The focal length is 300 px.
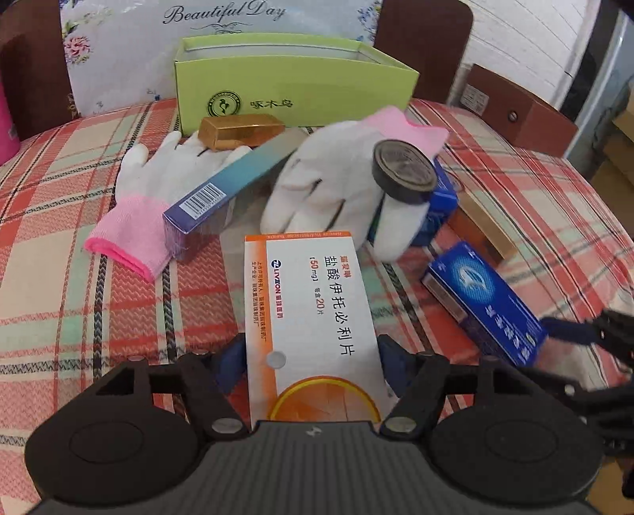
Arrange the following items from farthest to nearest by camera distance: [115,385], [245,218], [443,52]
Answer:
[443,52] → [245,218] → [115,385]

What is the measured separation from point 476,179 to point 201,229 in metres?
0.34

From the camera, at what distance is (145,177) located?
19.9 cm

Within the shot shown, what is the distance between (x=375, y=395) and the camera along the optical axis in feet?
0.40

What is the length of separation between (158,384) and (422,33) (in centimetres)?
59.5

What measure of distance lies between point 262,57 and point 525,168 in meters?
0.46

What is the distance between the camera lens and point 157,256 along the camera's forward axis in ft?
0.58

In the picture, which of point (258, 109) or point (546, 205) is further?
point (546, 205)

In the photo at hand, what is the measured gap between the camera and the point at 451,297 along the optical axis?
0.612ft

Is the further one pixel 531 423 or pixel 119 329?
pixel 119 329

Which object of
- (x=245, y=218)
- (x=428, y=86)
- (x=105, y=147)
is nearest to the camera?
(x=245, y=218)

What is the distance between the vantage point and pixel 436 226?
0.688 feet

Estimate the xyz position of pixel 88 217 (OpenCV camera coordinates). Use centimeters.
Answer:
(-19.1, -4.3, 19.5)

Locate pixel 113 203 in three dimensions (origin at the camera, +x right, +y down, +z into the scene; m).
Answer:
(-0.171, -0.056, 0.208)

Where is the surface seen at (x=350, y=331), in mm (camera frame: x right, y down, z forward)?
(18, 30, 138)

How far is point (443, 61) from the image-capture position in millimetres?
427

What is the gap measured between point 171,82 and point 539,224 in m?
0.56

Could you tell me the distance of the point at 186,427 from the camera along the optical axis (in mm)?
58

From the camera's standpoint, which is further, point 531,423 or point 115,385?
point 115,385

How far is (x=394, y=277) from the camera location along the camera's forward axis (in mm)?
206

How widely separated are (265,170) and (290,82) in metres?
0.14

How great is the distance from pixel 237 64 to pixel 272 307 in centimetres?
23.5

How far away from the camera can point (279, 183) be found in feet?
0.67
